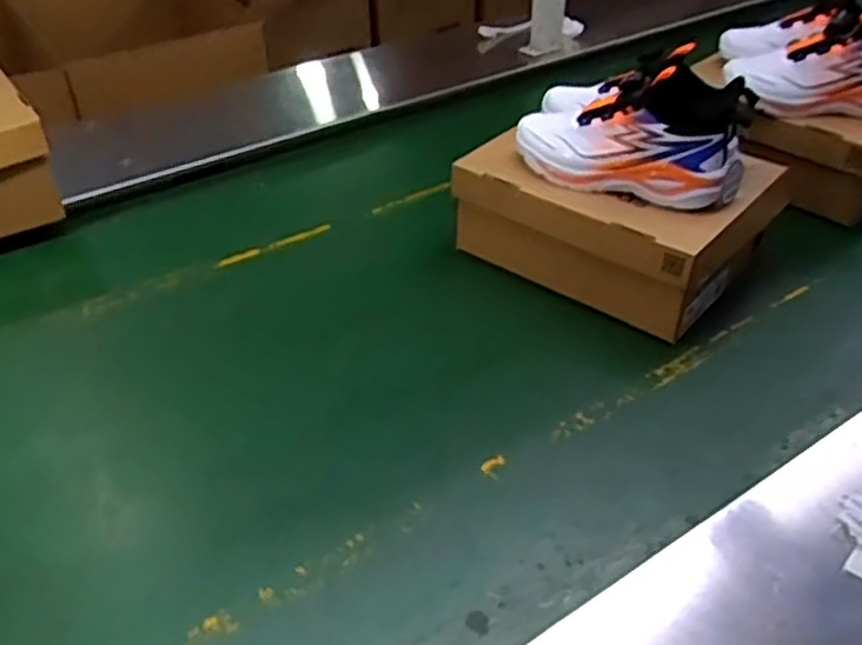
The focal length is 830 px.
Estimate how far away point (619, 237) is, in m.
0.900
